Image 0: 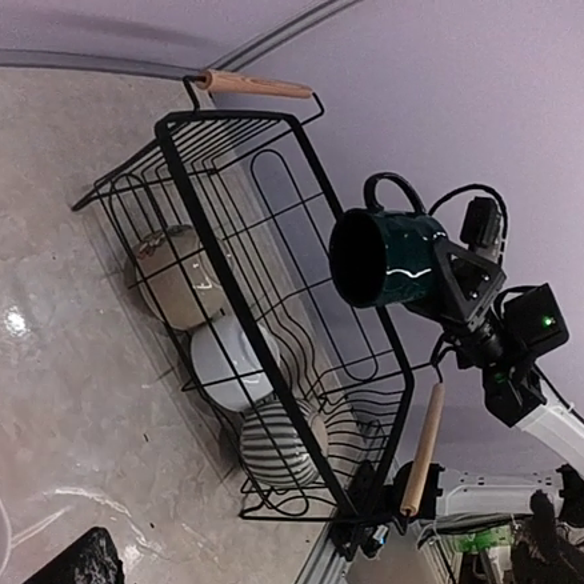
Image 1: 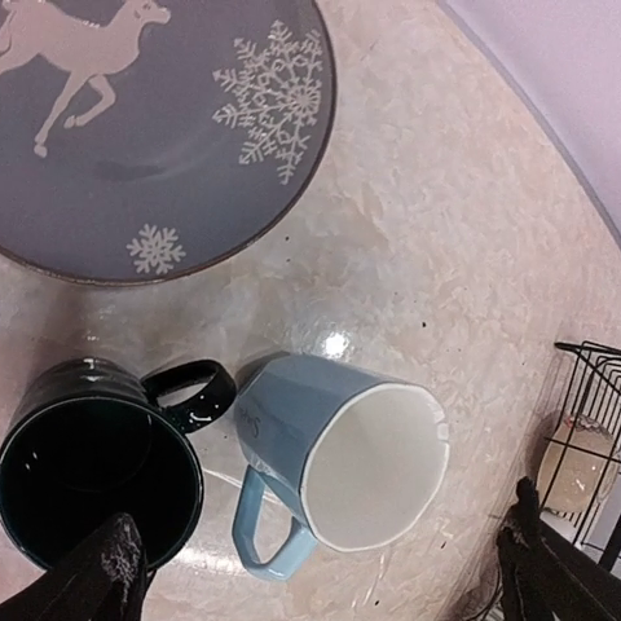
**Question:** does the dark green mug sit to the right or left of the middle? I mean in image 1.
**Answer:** Left.

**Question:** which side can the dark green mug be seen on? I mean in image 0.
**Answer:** Right.

